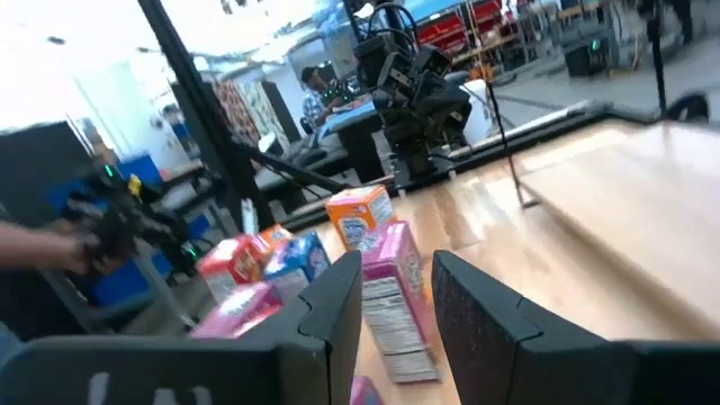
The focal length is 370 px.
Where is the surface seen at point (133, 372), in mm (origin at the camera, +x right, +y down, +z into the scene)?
(-22, 16, 34)

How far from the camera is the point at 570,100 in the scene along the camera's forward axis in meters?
3.23

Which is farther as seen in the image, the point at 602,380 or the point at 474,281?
the point at 474,281

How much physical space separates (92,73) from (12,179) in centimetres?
179.8

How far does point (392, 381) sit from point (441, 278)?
23.9 centimetres

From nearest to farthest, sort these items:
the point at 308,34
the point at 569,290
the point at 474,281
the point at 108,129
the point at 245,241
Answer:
the point at 474,281, the point at 569,290, the point at 245,241, the point at 108,129, the point at 308,34

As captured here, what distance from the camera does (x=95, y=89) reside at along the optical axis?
10.475 ft

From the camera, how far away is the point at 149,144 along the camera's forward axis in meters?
3.45

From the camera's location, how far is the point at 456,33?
401.9 cm

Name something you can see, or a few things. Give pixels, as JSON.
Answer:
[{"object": "person", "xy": [309, 81]}]

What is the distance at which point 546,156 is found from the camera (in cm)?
60.4

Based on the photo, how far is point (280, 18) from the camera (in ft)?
13.08

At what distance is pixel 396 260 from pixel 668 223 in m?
0.23

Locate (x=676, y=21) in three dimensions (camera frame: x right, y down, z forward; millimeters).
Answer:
(2863, -1650, 3264)

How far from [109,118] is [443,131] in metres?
3.64

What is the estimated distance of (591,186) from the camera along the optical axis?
1.264ft

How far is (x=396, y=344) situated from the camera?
284 mm

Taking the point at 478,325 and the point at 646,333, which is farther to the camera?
the point at 646,333
